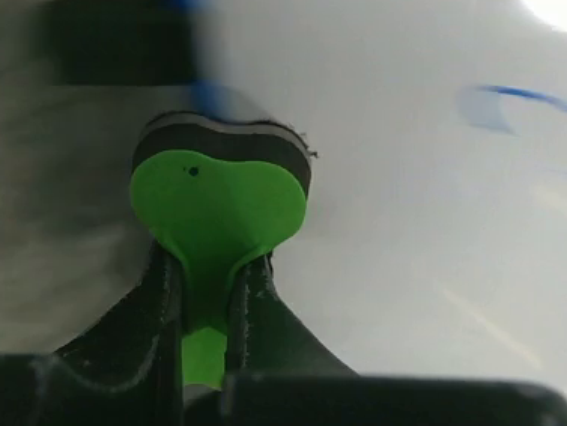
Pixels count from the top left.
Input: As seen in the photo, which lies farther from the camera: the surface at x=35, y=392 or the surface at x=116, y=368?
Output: surface at x=116, y=368
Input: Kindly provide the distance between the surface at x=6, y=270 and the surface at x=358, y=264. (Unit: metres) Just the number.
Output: 0.089
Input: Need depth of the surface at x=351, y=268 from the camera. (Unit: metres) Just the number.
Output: 0.155
